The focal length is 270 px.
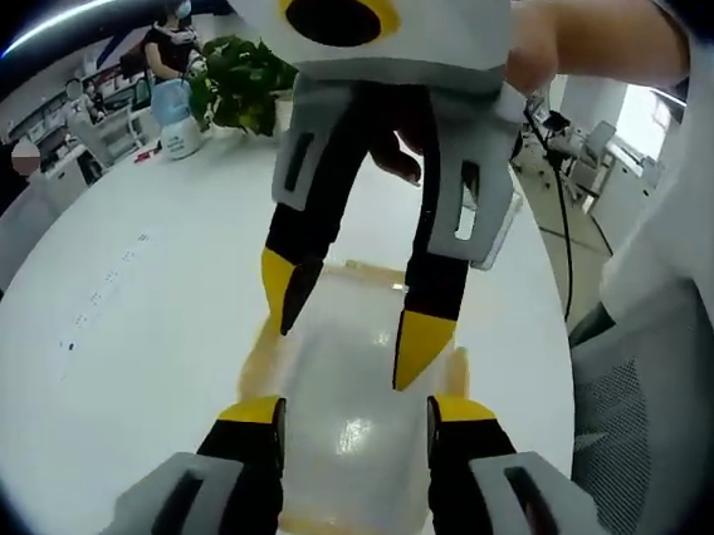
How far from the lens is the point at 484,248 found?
8.4cm

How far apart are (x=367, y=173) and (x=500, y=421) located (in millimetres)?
412

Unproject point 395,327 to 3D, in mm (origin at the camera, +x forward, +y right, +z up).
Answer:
(244, 36, -56)

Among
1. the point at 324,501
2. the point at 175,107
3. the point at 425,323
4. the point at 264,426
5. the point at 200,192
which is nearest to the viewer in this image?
the point at 264,426

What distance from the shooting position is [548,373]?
0.205 metres

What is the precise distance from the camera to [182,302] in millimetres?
250

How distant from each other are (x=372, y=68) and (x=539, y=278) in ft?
1.106

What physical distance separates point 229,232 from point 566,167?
3483 millimetres

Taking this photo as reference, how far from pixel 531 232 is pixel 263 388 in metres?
0.426

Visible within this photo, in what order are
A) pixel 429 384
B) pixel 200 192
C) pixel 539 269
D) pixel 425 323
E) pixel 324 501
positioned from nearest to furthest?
pixel 425 323 < pixel 324 501 < pixel 429 384 < pixel 539 269 < pixel 200 192

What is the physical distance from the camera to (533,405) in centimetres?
18.5

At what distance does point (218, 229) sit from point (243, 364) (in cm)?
20.8

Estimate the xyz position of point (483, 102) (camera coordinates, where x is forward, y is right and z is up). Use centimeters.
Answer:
(6.9, 4.2, 5.6)

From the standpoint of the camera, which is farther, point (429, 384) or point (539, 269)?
point (539, 269)

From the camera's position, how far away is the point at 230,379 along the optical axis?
0.199 m

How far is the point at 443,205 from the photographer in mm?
86

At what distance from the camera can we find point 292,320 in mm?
141

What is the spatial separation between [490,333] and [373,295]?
12.7cm

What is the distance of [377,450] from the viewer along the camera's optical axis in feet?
0.549

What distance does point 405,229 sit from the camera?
342mm

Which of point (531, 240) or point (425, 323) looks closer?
point (425, 323)

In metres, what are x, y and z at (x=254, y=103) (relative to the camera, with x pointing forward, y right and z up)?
(0.427, -0.205, 0.325)

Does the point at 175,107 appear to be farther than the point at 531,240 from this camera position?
Yes
